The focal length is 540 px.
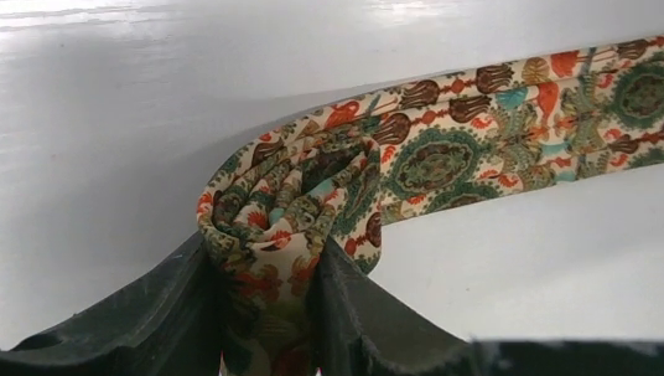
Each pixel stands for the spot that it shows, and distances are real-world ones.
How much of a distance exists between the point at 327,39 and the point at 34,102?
0.320 feet

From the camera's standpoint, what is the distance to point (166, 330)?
8.2 centimetres

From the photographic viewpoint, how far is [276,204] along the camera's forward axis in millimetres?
142

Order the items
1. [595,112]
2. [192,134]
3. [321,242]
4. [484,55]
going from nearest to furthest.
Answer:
[321,242]
[192,134]
[484,55]
[595,112]

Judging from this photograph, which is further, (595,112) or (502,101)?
(595,112)

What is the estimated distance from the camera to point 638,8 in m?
0.248

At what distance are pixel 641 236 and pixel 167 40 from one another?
0.248m

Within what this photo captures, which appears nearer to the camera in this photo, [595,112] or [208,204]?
[208,204]

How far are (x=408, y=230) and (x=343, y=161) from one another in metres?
0.059

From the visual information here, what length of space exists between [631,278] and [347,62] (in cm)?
19.7

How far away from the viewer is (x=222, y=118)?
0.177 m

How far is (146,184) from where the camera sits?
0.171 meters

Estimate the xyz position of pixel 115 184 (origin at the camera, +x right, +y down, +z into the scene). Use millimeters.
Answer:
(-70, -1, 167)

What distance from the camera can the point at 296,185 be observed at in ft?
0.510

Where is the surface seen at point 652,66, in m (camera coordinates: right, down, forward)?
(0.142, -0.054, 0.250)

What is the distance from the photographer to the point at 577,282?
10.64 inches

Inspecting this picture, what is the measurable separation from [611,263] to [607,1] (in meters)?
0.125

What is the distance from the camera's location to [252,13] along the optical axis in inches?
6.85

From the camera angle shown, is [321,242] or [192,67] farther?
[192,67]

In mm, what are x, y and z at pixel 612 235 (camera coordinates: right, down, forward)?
(136, 23, 274)

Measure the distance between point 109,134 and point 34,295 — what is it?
0.187 ft

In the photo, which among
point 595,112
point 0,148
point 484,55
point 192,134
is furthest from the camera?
point 595,112

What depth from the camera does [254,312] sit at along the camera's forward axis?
125 millimetres
